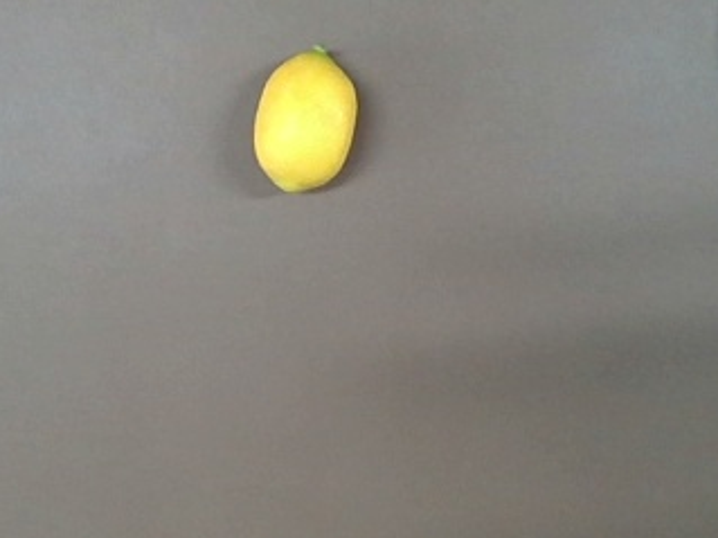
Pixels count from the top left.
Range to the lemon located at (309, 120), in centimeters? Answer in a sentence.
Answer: The depth of the lemon located at (309, 120) is 52.5cm.
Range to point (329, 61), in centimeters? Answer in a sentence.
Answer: The depth of point (329, 61) is 54.6cm.
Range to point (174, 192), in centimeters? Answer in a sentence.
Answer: The depth of point (174, 192) is 58.2cm.
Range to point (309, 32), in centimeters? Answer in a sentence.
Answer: The depth of point (309, 32) is 57.6cm.
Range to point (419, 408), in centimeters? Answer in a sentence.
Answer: The depth of point (419, 408) is 61.2cm.
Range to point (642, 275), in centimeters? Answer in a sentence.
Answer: The depth of point (642, 275) is 61.2cm.
